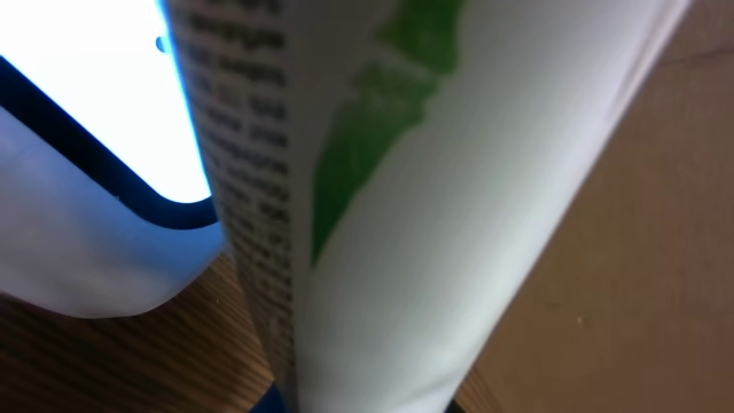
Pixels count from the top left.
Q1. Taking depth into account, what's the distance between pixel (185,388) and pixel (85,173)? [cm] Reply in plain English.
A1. Somewhere around 10.9 cm.

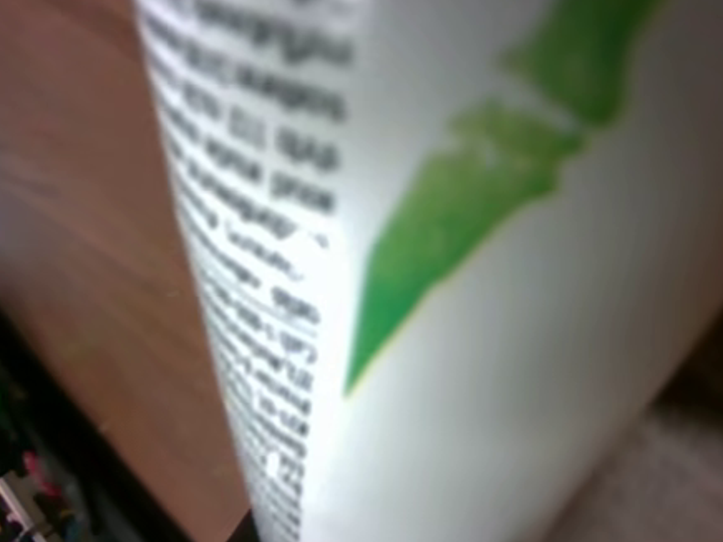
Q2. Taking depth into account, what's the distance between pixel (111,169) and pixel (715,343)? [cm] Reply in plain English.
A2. Somewhere around 17.9 cm.

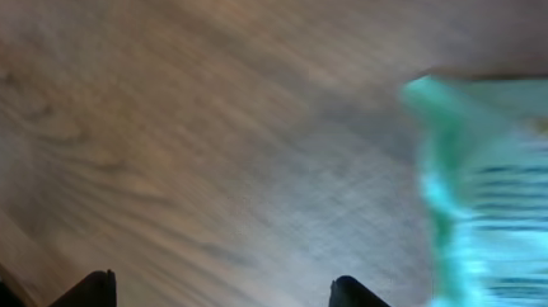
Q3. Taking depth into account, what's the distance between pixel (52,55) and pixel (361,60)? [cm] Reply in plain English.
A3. Somewhere around 16.8 cm.

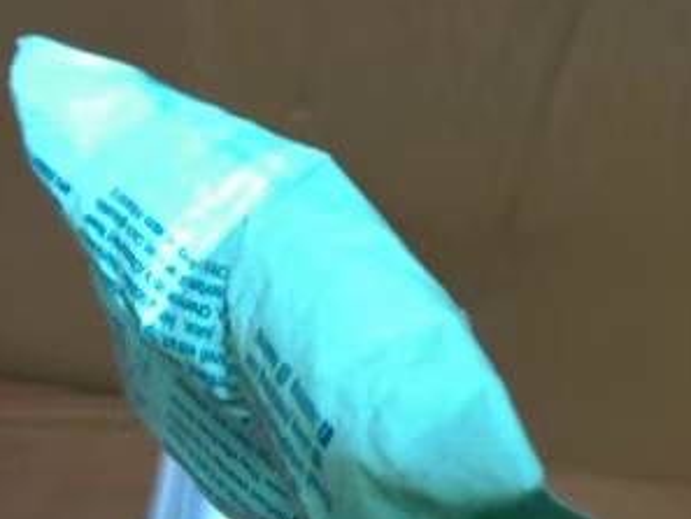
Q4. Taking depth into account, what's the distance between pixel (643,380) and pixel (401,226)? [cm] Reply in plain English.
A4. Somewhere around 16.9 cm.

